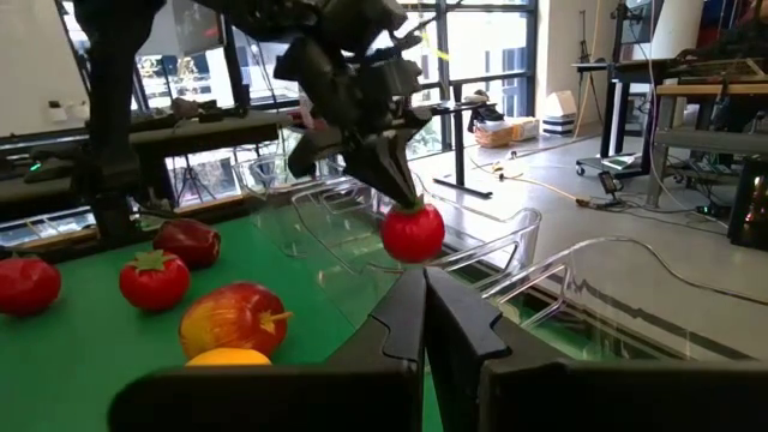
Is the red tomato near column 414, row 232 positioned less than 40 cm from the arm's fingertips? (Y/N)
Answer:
Y
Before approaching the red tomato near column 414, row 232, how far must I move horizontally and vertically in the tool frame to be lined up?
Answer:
right 1.3 cm / down 9.9 cm
